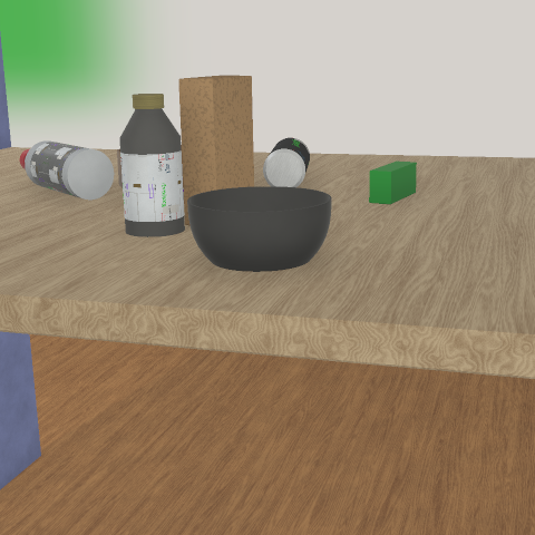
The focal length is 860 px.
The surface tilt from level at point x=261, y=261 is 57°.
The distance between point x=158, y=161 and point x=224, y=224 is 0.17 meters.
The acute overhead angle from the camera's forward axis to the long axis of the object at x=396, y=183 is 29°.
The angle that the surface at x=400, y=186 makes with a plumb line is 0°.
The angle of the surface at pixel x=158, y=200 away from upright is 0°.
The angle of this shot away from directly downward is 75°.
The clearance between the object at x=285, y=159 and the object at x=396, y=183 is 0.10 meters.
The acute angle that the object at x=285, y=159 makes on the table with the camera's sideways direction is 85°.
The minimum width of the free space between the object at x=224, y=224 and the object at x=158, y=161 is 0.07 meters.
